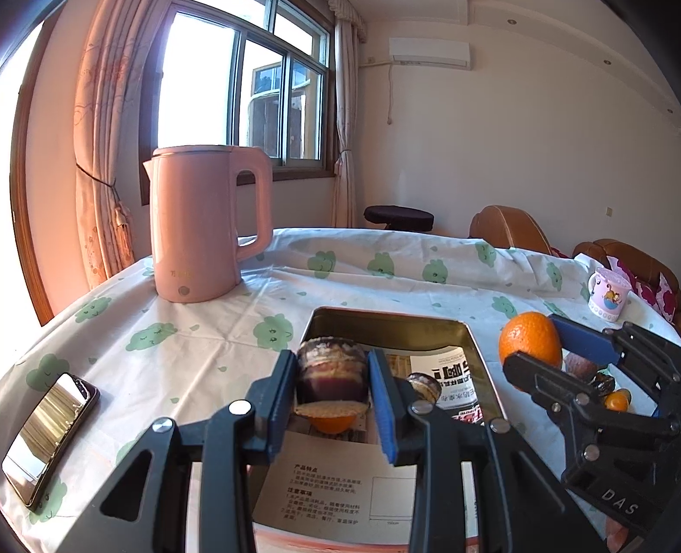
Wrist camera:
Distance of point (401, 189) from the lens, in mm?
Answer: 2429 mm, roughly.
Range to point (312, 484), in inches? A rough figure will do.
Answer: Its depth is about 5 in.
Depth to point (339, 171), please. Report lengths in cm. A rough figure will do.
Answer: Depth: 224 cm.
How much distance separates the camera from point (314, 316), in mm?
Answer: About 235 mm.
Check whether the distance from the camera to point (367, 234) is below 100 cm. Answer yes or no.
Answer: yes
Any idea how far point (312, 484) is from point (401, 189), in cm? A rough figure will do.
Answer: Around 258 cm.
